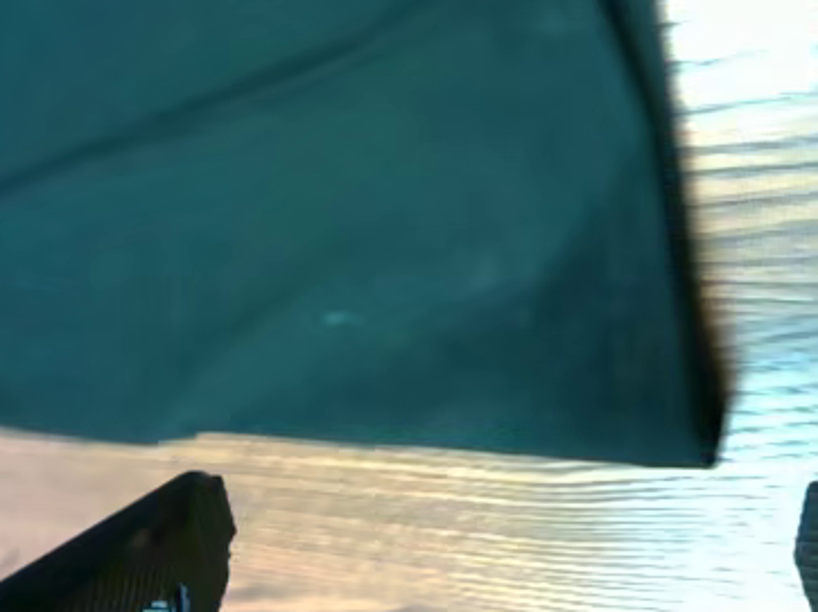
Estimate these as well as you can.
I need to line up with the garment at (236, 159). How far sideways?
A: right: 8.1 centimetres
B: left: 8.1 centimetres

B

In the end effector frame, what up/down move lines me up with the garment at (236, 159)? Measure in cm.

Up: 0.6 centimetres.

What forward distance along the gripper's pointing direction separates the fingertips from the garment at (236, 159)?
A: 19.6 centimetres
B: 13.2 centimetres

B

